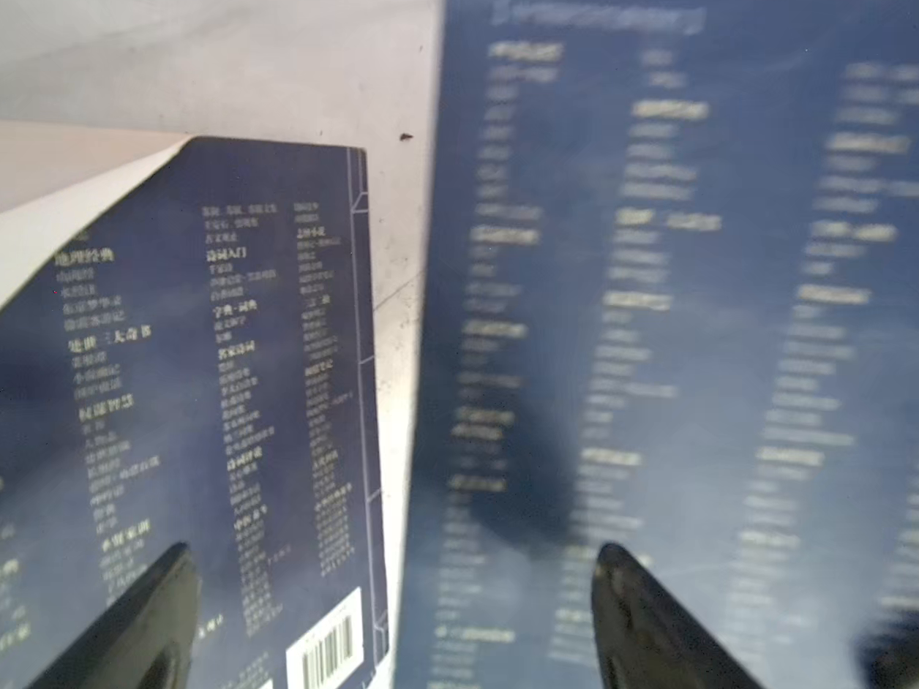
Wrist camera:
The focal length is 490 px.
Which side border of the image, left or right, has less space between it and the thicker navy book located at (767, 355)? right
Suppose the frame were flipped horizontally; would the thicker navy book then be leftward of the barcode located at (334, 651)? yes
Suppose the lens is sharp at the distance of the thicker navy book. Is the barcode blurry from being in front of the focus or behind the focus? behind the focus
